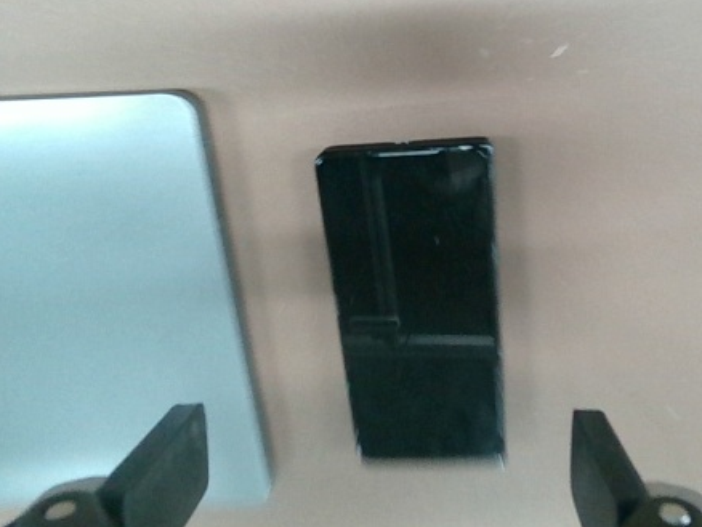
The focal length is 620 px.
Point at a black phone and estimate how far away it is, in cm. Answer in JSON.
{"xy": [411, 300], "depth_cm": 26.3}
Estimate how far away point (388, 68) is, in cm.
23.8
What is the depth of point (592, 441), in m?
0.13
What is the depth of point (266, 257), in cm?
27.0
